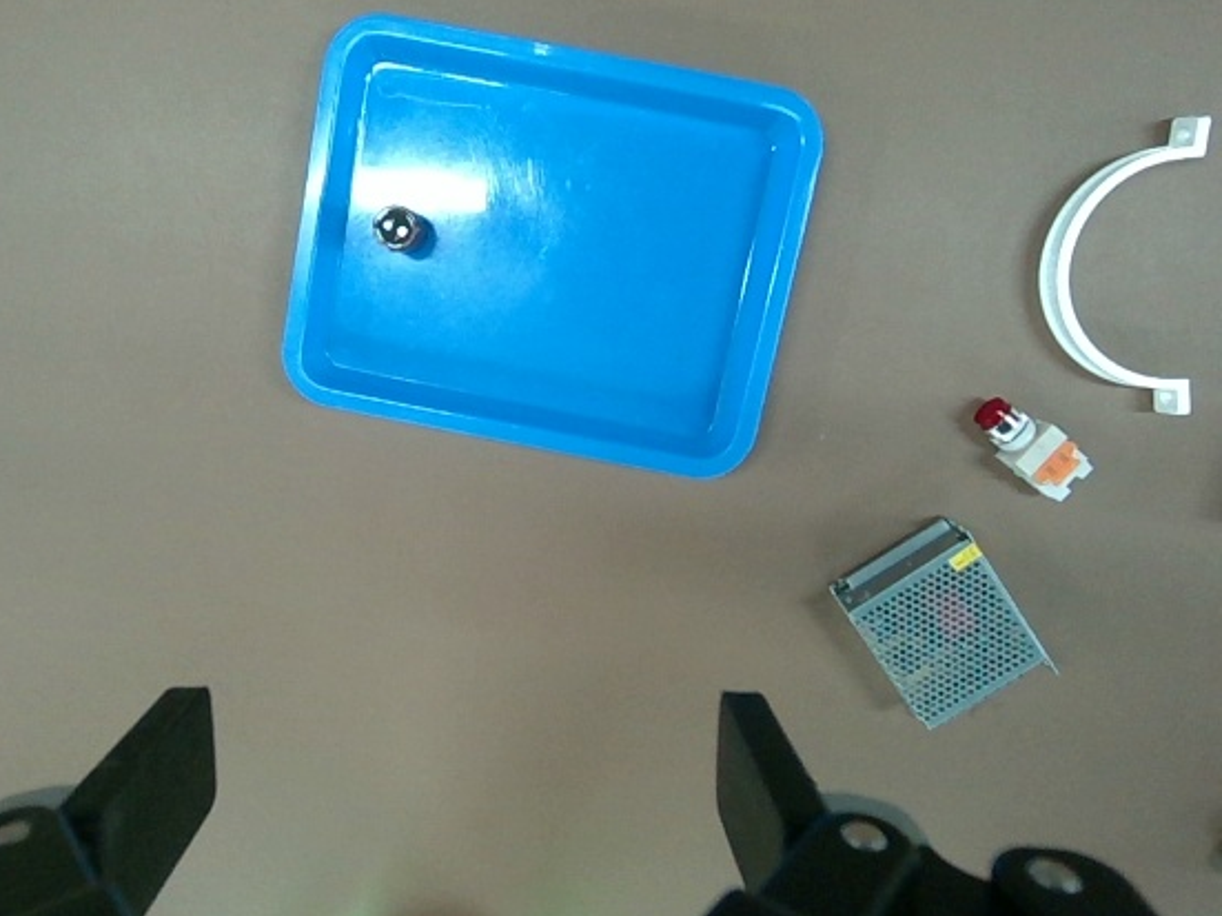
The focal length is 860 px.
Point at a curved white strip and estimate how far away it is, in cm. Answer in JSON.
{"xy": [1189, 129], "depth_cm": 55.7}
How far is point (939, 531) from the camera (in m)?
0.62
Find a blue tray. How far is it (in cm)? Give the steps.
Location: (588, 296)
Edges: (304, 202), (788, 291)
Size in pixels = sqrt((788 - 304)^2 + (291 - 202)^2) = 492 px
True size ≈ 33.3 cm
Distance = focal length * true size / size in pixels = 860 * 33.3 / 492 = 58.2 cm
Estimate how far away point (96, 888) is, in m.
0.09
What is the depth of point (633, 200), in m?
0.60
